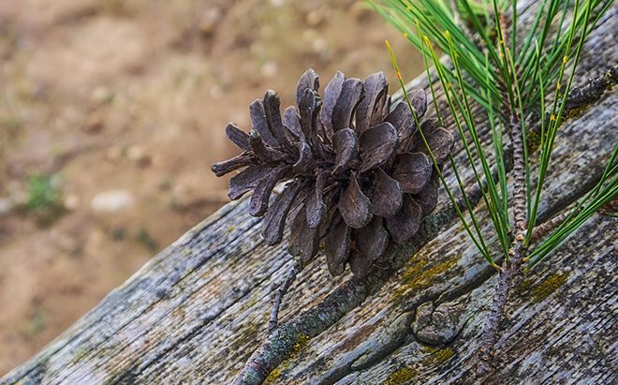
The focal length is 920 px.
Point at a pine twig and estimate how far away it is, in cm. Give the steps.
Location: (281, 294)
Endpoints: (268, 332), (297, 260)
Size in the image = sqrt((297 - 268)^2 + (332 - 260)^2) = 78 px
Physical size ≈ 2.4 cm
Depth = focal length * physical size / size in the image = 920 * 2.4 / 78 = 28.3 cm
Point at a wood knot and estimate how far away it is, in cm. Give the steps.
Location: (439, 321)
Endpoints: (415, 335), (468, 302)
Size in the image = sqrt((468 - 415)^2 + (335 - 302)^2) = 62 px
Physical size ≈ 2.0 cm
Depth = focal length * physical size / size in the image = 920 * 2.0 / 62 = 29.7 cm
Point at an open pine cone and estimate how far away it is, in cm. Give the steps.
Location: (339, 169)
Endpoints: (213, 165), (434, 172)
Size in the image = sqrt((434 - 213)^2 + (172 - 165)^2) = 221 px
Physical size ≈ 6.8 cm
Depth = focal length * physical size / size in the image = 920 * 6.8 / 221 = 28.3 cm
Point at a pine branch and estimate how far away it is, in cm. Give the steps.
Location: (514, 253)
Endpoints: (484, 373), (516, 118)
Size in the image = sqrt((516 - 484)^2 + (373 - 118)^2) = 257 px
Physical size ≈ 7.7 cm
Depth = focal length * physical size / size in the image = 920 * 7.7 / 257 = 27.6 cm
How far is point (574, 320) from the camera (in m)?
0.291
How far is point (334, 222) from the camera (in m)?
0.288
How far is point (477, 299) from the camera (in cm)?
29.9
